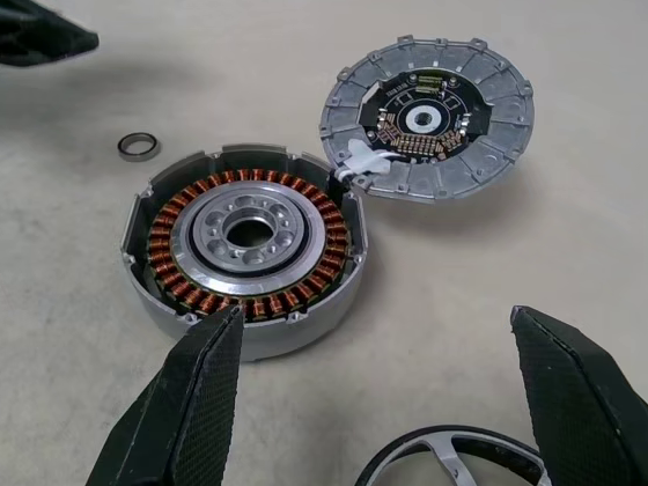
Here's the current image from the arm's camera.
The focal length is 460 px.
Tell me how far into the scene the housing at <248, 249> sits, measured from the camera.
(A) 108 mm (B) 167 mm
=> B
Tell me how far into the scene the spot at pixel <635, 398> sits, measured from the camera.
(A) 35 mm (B) 70 mm
=> B
Tell me how far into the scene the lid at <427, 122> sits, measured from the camera.
(A) 198 mm (B) 97 mm (C) 403 mm (D) 823 mm
=> A
Tell me how far into the scene the spot at pixel <48, 218> sits, measured from the camera.
(A) 207 mm (B) 385 mm
=> A
Tell me how far into the scene the spot at pixel <68, 332> sits, measured from the camera.
(A) 118 mm (B) 250 mm (C) 172 mm (D) 81 mm
=> C
Tell me how far into the scene the spot at pixel <123, 447> sits, measured from the camera.
(A) 132 mm (B) 559 mm (C) 64 mm (D) 272 mm
=> C
